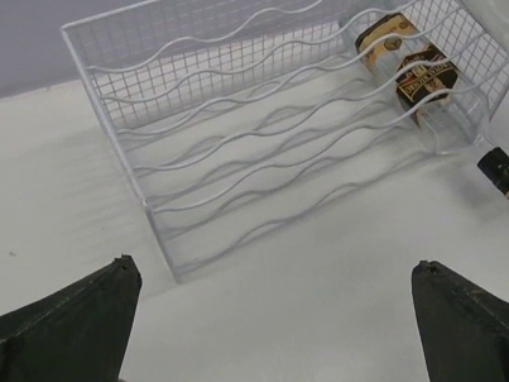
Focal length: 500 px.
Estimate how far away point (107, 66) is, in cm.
51.0
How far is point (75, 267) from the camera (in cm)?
47.2
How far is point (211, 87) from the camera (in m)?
0.59
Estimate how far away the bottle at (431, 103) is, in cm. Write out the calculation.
True size: about 6.7 cm
Opposite edges: (412, 118), (465, 77)
Apparent size = sqrt((465 - 412)^2 + (118 - 77)^2) = 67 px
Depth = focal length * true size / apparent size = 500 * 6.7 / 67 = 50.0 cm
